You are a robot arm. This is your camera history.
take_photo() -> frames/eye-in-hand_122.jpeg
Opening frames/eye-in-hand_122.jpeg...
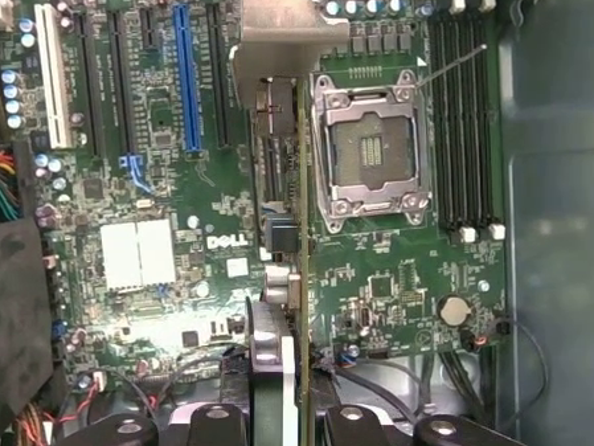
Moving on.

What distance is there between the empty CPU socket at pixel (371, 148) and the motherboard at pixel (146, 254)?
16.2 centimetres
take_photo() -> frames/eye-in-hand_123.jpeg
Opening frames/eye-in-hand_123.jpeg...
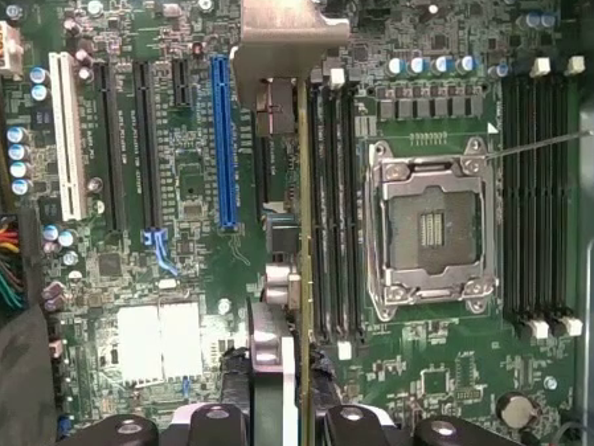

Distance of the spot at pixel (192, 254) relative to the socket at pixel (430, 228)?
13.6 centimetres
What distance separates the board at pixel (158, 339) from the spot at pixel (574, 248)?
25.1 centimetres
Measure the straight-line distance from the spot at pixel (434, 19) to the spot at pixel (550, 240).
14.4 centimetres
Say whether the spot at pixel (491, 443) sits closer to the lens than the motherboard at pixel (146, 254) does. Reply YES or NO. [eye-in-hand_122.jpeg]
YES
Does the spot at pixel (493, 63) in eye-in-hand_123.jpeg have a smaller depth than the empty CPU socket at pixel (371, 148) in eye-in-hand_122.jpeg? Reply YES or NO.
YES
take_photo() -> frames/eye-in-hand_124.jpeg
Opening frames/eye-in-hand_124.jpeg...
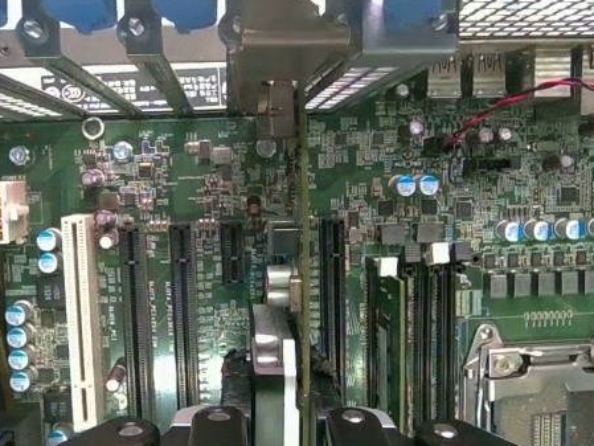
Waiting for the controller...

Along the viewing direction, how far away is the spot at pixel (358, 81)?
14.1 centimetres
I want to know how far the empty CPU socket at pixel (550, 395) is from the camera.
23.7 centimetres
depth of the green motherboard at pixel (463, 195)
22.6 centimetres
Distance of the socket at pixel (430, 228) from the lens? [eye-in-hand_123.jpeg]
30.5 centimetres
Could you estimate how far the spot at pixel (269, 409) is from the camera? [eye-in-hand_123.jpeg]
12.8 centimetres
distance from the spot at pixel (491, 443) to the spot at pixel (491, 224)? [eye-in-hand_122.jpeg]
27.8 centimetres
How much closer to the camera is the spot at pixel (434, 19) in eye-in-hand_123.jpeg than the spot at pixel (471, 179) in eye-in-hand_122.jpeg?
6.7 centimetres
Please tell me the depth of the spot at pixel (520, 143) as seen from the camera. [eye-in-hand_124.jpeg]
22.7 centimetres
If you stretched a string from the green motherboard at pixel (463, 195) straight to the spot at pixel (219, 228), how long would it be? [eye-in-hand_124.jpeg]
10.3 centimetres
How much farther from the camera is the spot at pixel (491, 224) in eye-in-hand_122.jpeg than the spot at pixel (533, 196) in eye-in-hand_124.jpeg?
12.8 centimetres
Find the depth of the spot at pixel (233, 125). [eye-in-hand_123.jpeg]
28.0 centimetres
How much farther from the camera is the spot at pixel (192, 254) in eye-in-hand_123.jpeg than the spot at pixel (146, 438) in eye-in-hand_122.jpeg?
19.2 centimetres
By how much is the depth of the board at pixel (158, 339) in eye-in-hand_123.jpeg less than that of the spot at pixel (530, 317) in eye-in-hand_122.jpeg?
7.1 centimetres
